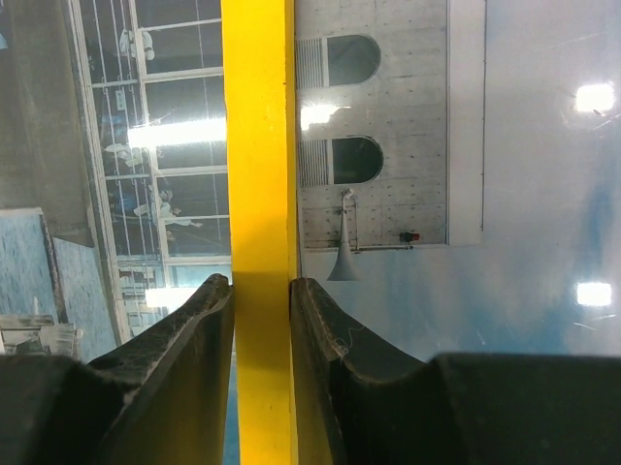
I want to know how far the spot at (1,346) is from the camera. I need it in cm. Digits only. 18.6
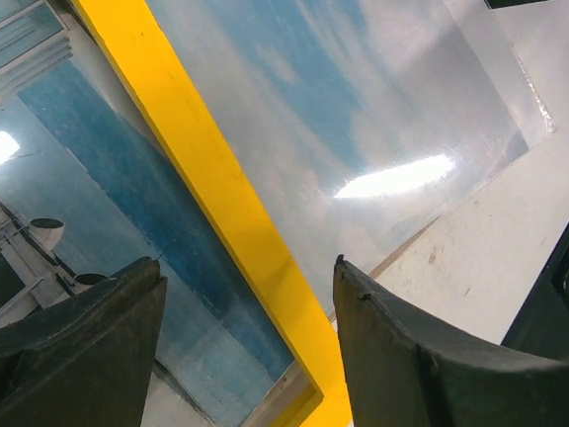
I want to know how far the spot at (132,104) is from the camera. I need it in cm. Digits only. 15.6
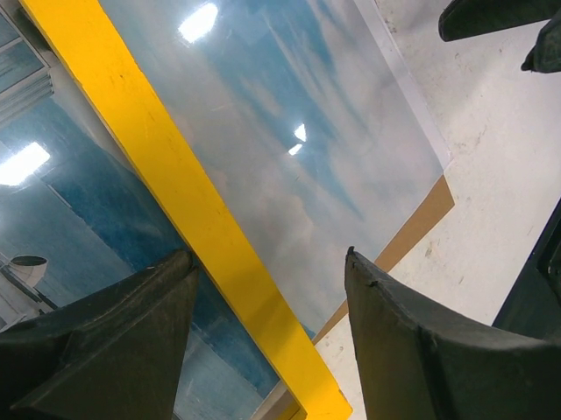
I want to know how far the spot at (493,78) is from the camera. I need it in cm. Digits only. 28.4
